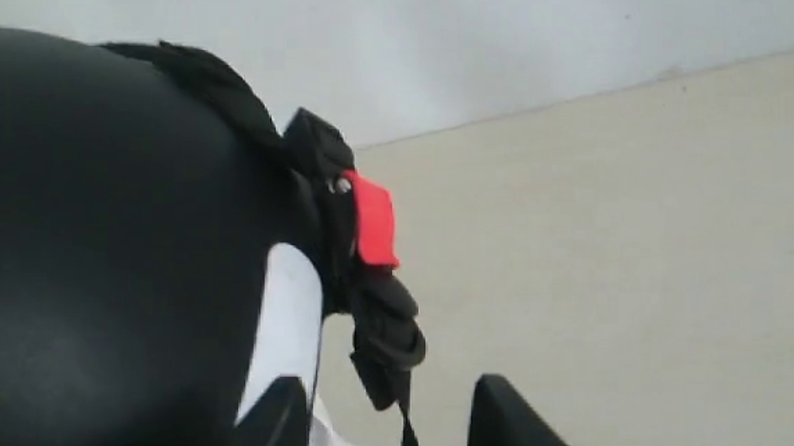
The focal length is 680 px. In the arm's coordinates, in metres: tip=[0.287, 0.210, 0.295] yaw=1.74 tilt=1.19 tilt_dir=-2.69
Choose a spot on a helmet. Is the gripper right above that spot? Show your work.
Helmet: pixel (92, 284)
Going straight down, the gripper lands: below the picture
Gap right in the picture ≈ -0.033 m
Gap up in the picture ≈ 0.016 m
Picture right, in the arm's axes = (cos(yaw), sin(yaw)) = (cos(1.74), sin(1.74)) = (-0.168, 0.986)
Picture up, in the arm's axes = (-sin(yaw), cos(yaw)) = (-0.986, -0.168)
Move = gap right · picture right + gap up · picture up = -0.033 · (-0.168, 0.986) + 0.016 · (-0.986, -0.168) = (-0.010, -0.035) m
New position = tip + move = (0.287, 0.210) + (-0.010, -0.035) = (0.277, 0.175) m
Distance to move = √((-0.010)² + (-0.035)²) = 0.036 m
Lined up (within 0.02 m)? 0.036 ≥ 0.02, so no
